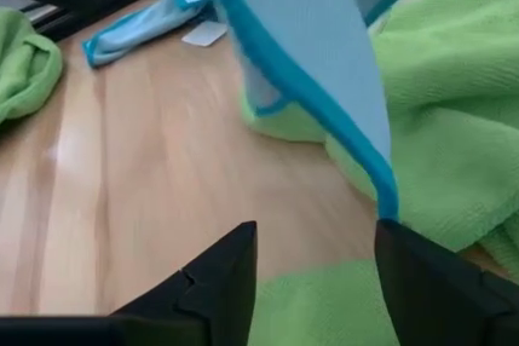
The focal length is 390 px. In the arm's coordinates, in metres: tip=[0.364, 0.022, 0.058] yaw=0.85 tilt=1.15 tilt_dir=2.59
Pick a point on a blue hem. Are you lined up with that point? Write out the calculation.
Blue hem: at (288, 76)
Going straight down, the gripper lands at: (359, 317)
Error right in the picture ~ 0.008 m (measured in the arm's xy plane; from this camera angle, the point appears left of the landing spot)
Error up in the picture ~ 0.009 m
Picture right, in the arm's axes = (cos(yaw), sin(yaw)) = (cos(0.85), sin(0.85)) = (0.660, 0.751)
Picture up, in the arm's axes = (-sin(yaw), cos(yaw)) = (-0.751, 0.660)
Move = error right * picture right + error up * picture up = 0.008 * (0.660, 0.751) + 0.009 * (-0.751, 0.660) = (-0.001, 0.012) m
Target = tip + move = (0.364, 0.022) + (-0.001, 0.012) = (0.363, 0.034) m
Distance to move = sqrt((-0.001)**2 + 0.012**2) = 0.012 m
Lined up (within 0.02 m)? 0.012 < 0.02, so yes
